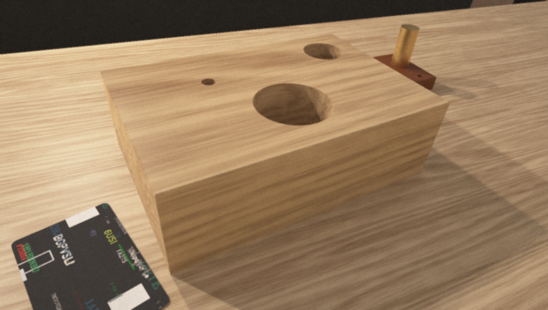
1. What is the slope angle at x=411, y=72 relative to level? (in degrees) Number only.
0
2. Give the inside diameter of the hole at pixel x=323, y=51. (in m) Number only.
0.032
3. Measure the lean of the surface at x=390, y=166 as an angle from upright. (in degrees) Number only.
0
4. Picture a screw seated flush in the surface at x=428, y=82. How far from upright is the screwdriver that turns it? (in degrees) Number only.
89
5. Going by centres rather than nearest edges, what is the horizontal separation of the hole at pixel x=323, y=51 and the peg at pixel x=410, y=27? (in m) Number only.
0.131
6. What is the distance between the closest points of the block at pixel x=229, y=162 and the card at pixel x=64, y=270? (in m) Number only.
0.007
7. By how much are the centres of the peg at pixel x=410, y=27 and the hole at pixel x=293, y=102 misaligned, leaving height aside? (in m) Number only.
0.211
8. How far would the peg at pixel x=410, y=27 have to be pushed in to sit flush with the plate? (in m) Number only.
0.040
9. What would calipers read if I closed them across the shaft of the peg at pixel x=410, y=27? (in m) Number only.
0.018
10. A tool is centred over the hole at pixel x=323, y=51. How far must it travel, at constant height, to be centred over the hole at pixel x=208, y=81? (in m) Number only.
0.103
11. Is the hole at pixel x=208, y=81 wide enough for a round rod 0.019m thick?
No.
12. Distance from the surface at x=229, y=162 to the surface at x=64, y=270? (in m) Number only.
0.107
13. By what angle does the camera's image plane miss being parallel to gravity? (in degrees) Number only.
39
